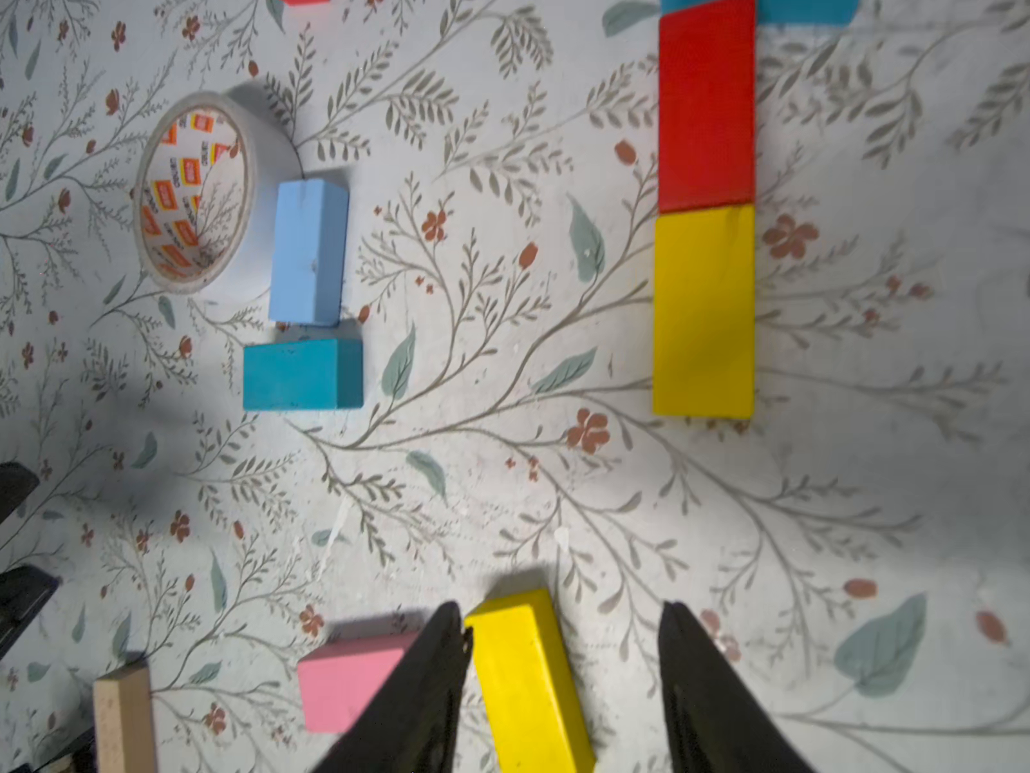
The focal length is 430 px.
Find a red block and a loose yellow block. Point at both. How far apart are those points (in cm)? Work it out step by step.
Red block: pixel (705, 114), depth: about 13.6 cm
Loose yellow block: pixel (528, 676), depth: about 15.2 cm
Difference in the image plane: about 18.4 cm
Depth difference = 15.2 - 13.6 = 1.6 cm
Distance = sqrt(difference in the image plane^2 + depth difference^2) = sqrt(18.4^2 + 1.6^2) = 18.5 cm
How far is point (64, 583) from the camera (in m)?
0.28
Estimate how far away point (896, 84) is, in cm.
13.1
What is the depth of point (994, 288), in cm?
12.2
